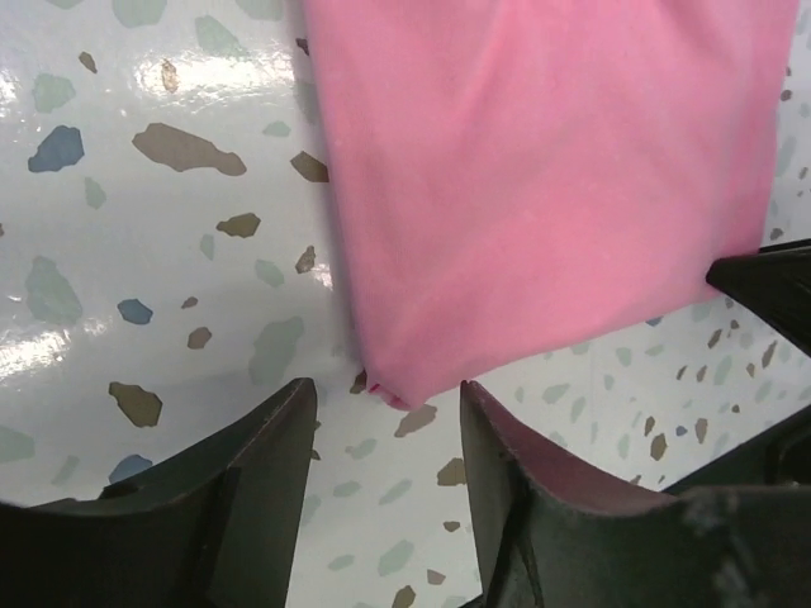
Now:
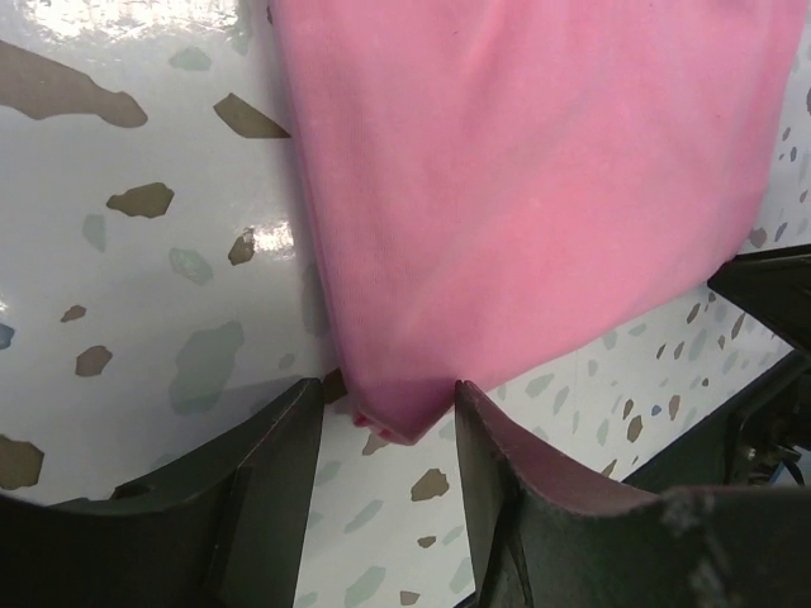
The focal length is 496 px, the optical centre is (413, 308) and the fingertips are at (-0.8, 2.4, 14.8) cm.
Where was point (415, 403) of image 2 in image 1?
[422, 386]
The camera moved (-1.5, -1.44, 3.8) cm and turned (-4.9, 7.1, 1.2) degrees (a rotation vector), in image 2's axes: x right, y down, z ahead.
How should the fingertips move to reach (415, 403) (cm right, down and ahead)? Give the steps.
Match in image 1: (422, 386)
Lens distortion: small
Corrected for the turn = (422, 386) rotated by (4.9, -7.1, -1.2) degrees = (362, 344)
Parallax in y = 344 - 403 = -59 px
Pixels from centre = 344 - 308 = 36 px
Depth = (focal length * move down - pixels from centre * move ahead) / parallax = (496 * (-1.44) - 36 * 3.8) / (-59) = (-714.24 - 136.8) / (-59) = -851.04 / (-59) = 14.4 cm
Right of the camera = (x - centre x) * depth / focal length = (415 - 413) * 14.4 / 496 = 0.1 cm
Down from the camera = (y - centre y) * depth / focal length = (403 - 308) * 14.4 / 496 = 2.8 cm
Offset = (right, down, depth) - fingertips = (0.1, 2.8, 14.4) - (-0.8, 2.4, 14.8) = (0.9, 0.4, -0.4) cm
Between the fingers? yes
